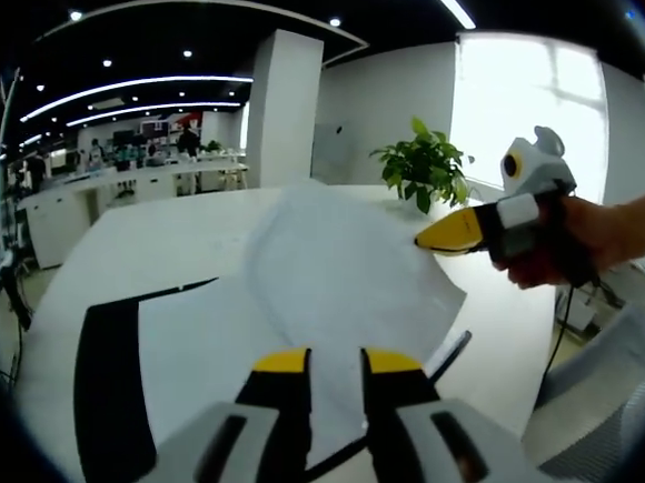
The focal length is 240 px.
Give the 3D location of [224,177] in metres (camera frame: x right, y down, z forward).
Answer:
(-2.077, -1.342, 4.481)

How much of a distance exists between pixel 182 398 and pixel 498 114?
2799mm

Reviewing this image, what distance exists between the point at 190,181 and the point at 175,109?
3314 mm

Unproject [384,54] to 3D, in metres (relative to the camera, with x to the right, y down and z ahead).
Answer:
(0.843, -2.711, 2.500)

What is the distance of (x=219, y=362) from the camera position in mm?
204

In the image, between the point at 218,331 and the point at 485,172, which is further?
the point at 485,172

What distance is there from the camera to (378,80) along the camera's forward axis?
2.681 m

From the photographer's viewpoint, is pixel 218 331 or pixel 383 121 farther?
pixel 383 121

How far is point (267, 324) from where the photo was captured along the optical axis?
263 mm

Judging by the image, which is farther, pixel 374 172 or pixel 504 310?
pixel 374 172

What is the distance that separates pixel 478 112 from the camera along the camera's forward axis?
5.852 ft

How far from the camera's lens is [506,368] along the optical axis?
193 millimetres

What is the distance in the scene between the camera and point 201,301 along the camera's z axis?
11.48 inches

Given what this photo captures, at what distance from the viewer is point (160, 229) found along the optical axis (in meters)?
0.528

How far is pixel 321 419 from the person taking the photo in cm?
15.6

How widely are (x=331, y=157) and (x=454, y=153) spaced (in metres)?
2.957

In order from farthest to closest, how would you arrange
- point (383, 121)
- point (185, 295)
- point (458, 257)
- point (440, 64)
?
point (383, 121)
point (440, 64)
point (458, 257)
point (185, 295)

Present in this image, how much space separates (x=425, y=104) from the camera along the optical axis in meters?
2.251

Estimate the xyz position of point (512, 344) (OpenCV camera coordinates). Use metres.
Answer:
(0.268, 0.150, 0.228)

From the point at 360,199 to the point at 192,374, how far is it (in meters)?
0.953

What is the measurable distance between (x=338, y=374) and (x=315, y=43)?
11.527 ft

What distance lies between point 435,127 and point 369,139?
3.249 feet

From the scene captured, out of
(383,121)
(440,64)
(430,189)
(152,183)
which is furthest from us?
(383,121)
